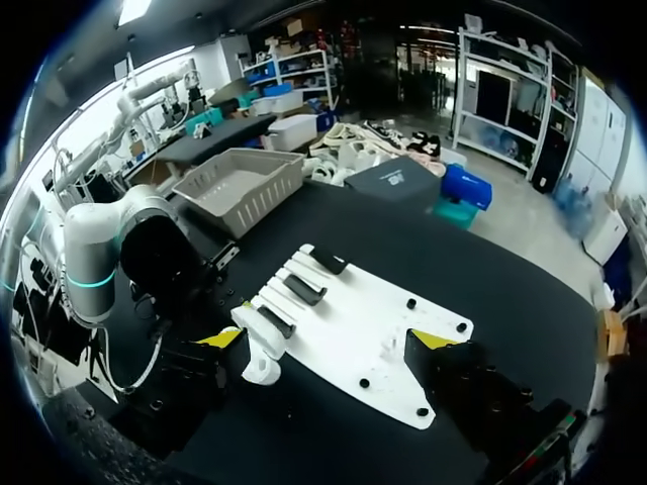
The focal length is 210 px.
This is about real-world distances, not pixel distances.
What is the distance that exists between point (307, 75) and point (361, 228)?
3825 mm

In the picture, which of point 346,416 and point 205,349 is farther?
point 346,416

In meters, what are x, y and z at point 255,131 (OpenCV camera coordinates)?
(-0.483, -0.811, 1.191)

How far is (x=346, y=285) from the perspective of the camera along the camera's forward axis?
303 mm

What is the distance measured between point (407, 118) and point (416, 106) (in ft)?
1.672

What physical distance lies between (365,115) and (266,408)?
414.9 centimetres

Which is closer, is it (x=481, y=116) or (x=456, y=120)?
(x=481, y=116)

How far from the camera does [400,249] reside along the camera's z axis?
34.3cm

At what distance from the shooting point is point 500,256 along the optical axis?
0.303m

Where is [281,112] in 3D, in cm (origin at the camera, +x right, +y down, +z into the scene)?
(-55.3, -168.4, 209.7)

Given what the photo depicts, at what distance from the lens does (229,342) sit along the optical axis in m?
0.085

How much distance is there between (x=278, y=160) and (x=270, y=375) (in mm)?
508

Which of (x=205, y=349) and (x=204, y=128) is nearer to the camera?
(x=205, y=349)

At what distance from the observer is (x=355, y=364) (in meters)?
0.230

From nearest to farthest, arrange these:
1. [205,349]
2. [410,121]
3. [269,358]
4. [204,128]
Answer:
[205,349] → [269,358] → [204,128] → [410,121]

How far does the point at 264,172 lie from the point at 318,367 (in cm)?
53.5

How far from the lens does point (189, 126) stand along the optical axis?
4.735ft

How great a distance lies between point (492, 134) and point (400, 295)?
3.065m

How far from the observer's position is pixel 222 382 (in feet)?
0.222

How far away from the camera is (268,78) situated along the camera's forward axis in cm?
292.5

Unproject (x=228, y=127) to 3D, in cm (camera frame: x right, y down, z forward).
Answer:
(-72.4, -92.3, 124.0)

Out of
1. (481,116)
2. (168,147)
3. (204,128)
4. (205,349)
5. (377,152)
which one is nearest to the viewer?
(205,349)

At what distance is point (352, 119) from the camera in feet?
10.183
